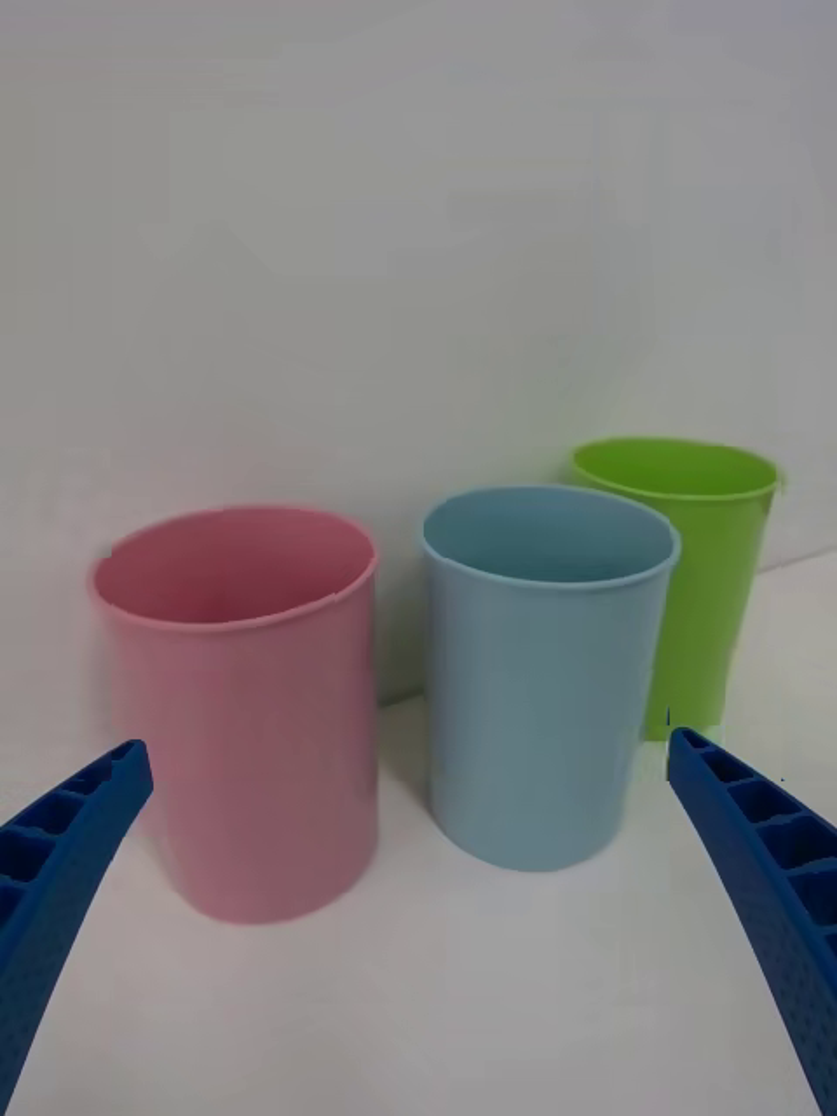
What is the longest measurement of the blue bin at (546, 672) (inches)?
roughly 10.6 in
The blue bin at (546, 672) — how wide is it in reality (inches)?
roughly 5.6 in
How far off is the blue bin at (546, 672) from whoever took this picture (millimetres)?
roughly 391 mm
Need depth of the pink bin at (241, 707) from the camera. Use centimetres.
roughly 35.3 cm
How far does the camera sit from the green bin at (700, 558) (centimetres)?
roughly 50.6 cm
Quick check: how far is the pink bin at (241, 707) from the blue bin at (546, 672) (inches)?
roughly 6.7 in
